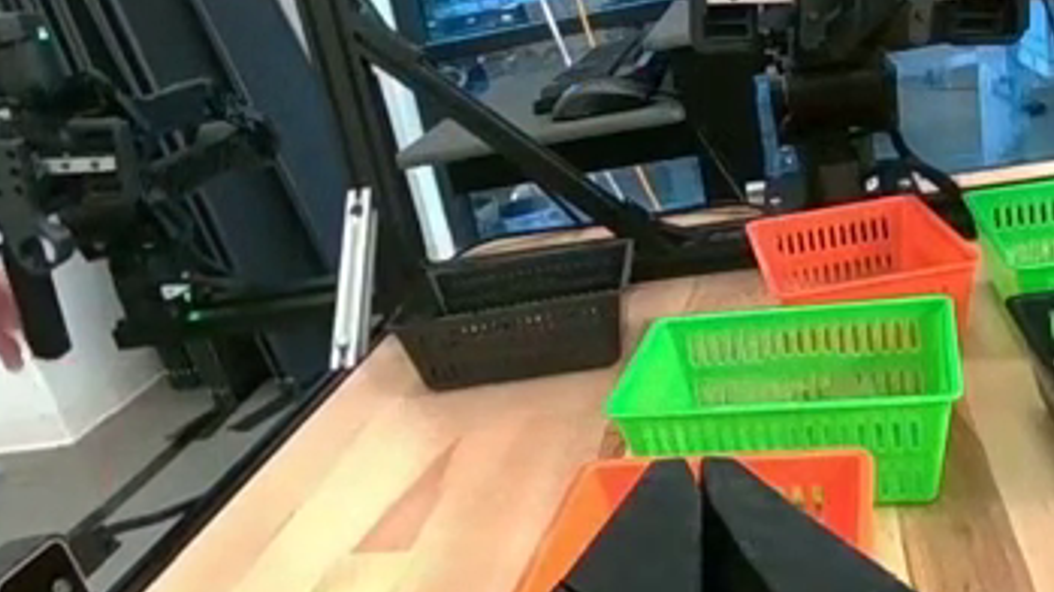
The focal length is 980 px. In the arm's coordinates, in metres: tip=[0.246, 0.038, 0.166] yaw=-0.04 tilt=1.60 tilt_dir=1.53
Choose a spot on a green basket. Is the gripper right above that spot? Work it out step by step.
Green basket: pixel (792, 376)
Going straight down, the gripper lands: below the picture
Error right in the picture ≈ 0.059 m
Error up in the picture ≈ 0.375 m
Picture right, in the arm's axes = (cos(yaw), sin(yaw)) = (cos(-0.04), sin(-0.04)) = (0.999, -0.040)
Picture up, in the arm's axes = (-sin(yaw), cos(yaw)) = (0.040, 0.999)
Move = error right · picture right + error up · picture up = 0.059 · (0.999, -0.040) + 0.375 · (0.040, 0.999) = (0.074, 0.372) m
Target = tip + move = (0.246, 0.038) + (0.074, 0.372) = (0.320, 0.410) m
Distance to move = √(0.074² + 0.372²) = 0.379 m
Lined up (within 0.02 m)? 0.379 ≥ 0.02, so no
